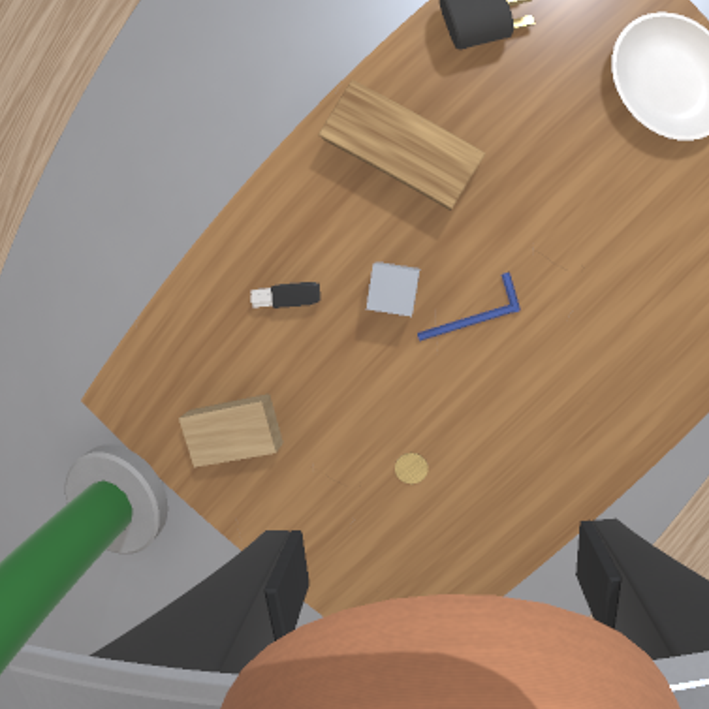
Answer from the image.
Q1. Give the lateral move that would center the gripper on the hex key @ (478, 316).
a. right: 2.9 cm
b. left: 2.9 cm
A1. a

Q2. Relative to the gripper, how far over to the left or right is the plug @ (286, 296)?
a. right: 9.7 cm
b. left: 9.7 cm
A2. b

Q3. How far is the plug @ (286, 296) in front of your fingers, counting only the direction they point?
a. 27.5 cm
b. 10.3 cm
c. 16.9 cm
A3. a

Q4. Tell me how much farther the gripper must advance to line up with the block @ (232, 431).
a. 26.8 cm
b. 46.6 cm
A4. a

